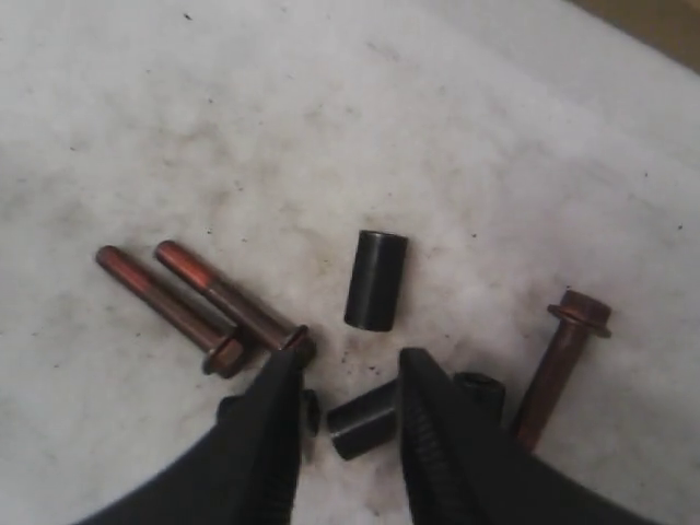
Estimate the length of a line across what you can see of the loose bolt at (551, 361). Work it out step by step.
True span ≈ 4.8 cm
Edges: (514, 418), (594, 299)
Apparent span = √((594 − 514)² + (418 − 299)²) = 143 px
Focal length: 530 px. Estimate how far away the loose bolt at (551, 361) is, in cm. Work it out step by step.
Distance from the camera = focal length × true span / apparent span = 530 × 4.8 / 143 = 17.8 cm
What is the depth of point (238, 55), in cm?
21.5
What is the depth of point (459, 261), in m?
0.193
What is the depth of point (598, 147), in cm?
18.7
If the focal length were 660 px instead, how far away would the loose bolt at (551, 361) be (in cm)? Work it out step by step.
Distance from the camera = focal length × true span / apparent span = 660 × 4.8 / 143 = 22.2 cm
